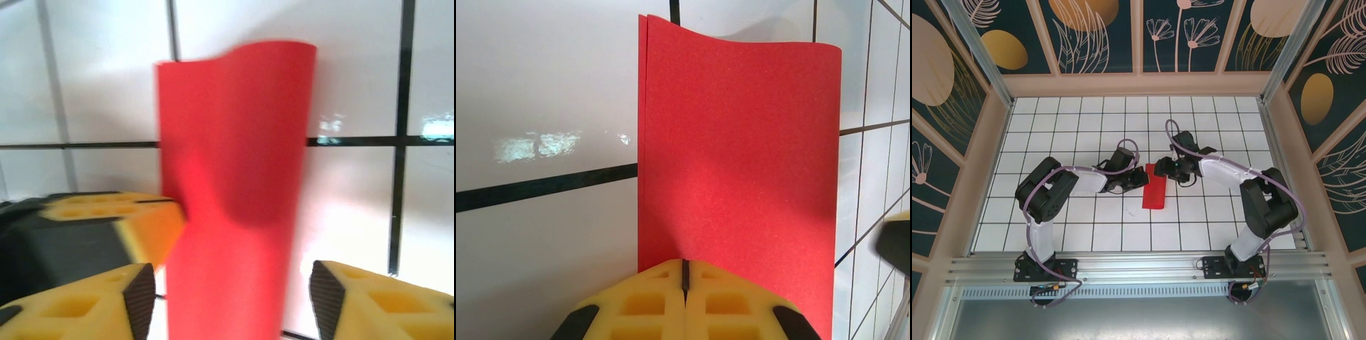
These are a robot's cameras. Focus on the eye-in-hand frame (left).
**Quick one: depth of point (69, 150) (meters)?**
0.193m

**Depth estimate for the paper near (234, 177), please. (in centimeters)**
12.4cm

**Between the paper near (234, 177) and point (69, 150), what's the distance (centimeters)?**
13.3cm

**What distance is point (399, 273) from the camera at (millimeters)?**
115mm

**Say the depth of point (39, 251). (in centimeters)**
11.2cm

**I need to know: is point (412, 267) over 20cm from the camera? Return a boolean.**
False

